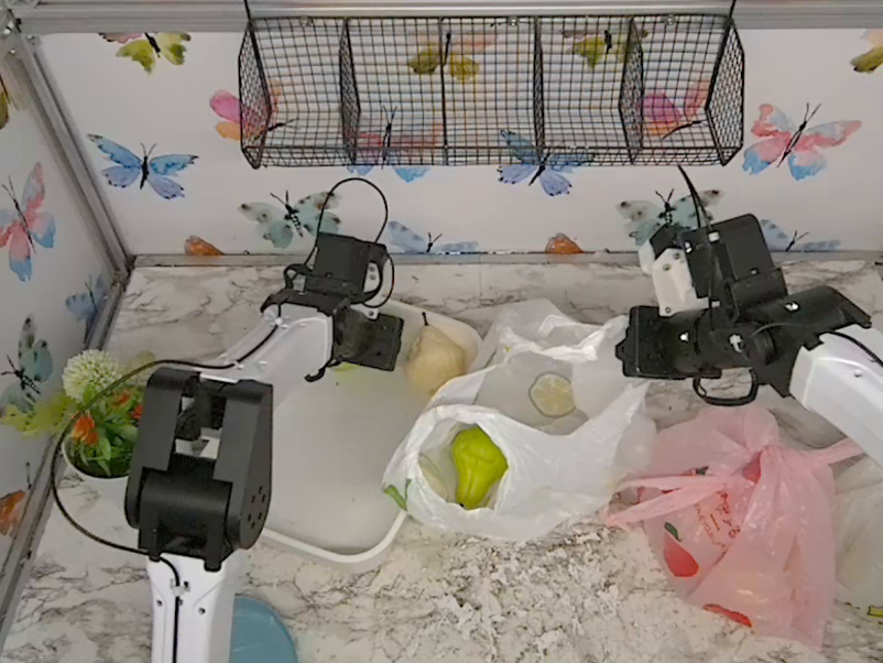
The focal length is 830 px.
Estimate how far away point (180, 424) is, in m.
0.612
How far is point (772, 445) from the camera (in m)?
0.852
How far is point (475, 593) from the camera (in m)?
0.914
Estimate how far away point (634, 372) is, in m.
0.767
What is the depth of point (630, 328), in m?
0.776
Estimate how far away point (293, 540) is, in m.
0.873
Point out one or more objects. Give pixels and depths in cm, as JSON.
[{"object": "black wire mesh basket", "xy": [312, 82], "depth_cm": 100.2}]
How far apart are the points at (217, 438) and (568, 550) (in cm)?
45.5
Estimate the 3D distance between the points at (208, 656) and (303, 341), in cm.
26.8
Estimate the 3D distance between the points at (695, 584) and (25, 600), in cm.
72.5
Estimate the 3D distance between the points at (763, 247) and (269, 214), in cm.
76.9
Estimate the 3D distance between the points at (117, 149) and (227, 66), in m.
0.318
